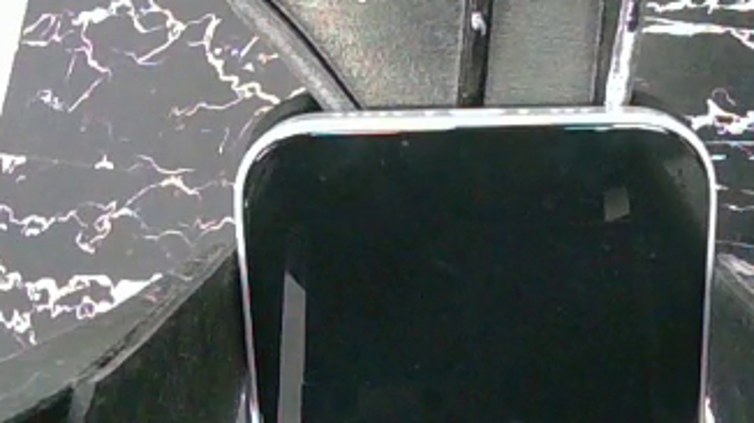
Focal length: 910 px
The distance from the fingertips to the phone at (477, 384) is 0.019 m.
